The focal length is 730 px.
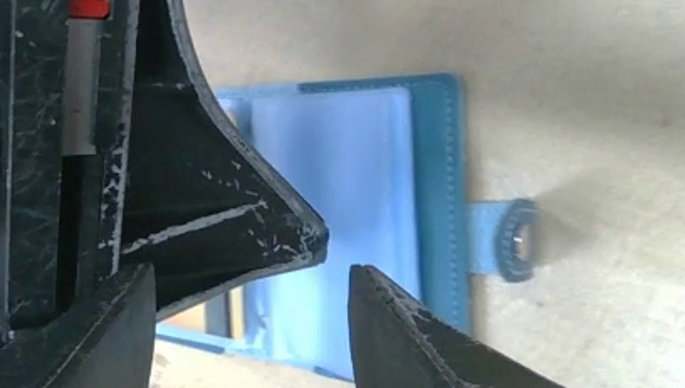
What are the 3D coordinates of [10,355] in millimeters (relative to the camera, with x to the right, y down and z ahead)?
(-42, 21, 89)

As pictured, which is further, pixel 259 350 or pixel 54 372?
pixel 259 350

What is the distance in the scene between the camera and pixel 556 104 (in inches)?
8.46

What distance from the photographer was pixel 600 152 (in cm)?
21.1

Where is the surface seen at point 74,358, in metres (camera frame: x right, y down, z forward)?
(-0.033, 0.020, 0.088)

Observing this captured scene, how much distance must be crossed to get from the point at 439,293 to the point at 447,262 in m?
0.010

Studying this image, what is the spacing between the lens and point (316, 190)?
0.248 meters

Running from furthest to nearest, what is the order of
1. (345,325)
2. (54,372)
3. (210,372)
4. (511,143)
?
(210,372), (345,325), (511,143), (54,372)

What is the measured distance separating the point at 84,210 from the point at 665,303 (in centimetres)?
15.5

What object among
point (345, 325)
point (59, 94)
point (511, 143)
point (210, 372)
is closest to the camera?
point (59, 94)

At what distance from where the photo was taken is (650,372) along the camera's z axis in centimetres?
21.4

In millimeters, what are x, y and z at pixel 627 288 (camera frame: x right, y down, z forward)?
(78, 26, 213)

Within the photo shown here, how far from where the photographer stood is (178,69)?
0.162 meters

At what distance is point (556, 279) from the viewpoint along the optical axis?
0.731 ft

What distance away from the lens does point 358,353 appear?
0.427ft

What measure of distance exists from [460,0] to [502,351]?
0.356 ft

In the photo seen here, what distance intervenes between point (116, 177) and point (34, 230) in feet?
0.073

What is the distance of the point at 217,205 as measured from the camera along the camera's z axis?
7.71 inches

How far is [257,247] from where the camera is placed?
8.30 inches

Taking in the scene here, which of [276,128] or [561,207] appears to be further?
[276,128]

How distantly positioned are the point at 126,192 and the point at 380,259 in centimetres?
9.3

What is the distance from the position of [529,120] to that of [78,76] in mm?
133
